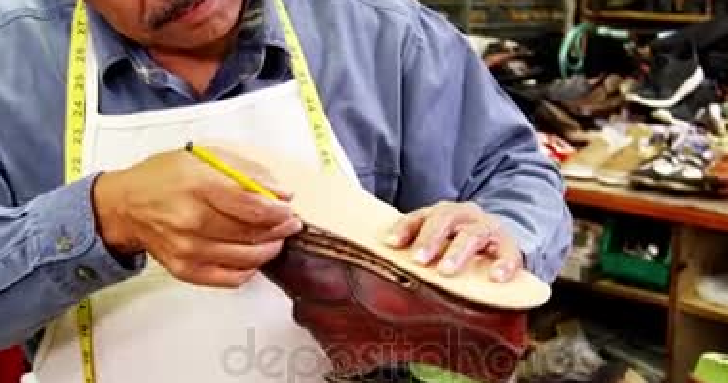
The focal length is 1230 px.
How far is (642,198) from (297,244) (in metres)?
2.04

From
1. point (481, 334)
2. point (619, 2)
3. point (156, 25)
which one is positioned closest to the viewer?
point (481, 334)

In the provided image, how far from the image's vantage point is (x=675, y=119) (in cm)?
332

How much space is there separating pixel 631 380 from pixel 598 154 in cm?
201

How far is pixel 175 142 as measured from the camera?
127 centimetres

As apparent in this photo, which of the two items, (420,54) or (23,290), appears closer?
(23,290)

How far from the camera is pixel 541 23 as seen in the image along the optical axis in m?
5.72

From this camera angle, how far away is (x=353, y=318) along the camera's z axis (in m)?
1.08

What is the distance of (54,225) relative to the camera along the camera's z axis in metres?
1.06

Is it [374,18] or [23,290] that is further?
[374,18]

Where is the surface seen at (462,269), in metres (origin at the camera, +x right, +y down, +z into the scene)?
(0.08, 0.07, 1.05)

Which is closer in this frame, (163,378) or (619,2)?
(163,378)

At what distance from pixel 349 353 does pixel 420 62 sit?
1.33ft

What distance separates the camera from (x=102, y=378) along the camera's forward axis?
1.26 m

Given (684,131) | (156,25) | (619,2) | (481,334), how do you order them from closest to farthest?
(481,334) < (156,25) < (684,131) < (619,2)

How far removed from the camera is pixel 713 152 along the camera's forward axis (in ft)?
9.79

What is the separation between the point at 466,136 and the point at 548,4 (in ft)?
14.7

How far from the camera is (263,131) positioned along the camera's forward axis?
1306 mm

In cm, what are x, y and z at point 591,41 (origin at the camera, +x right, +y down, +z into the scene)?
(72, -48, 391)

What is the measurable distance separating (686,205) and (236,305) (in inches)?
71.0

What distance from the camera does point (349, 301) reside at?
1.07 meters

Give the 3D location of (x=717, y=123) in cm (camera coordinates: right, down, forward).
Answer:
(90, -17, 313)

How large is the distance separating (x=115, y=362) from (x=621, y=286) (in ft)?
6.80
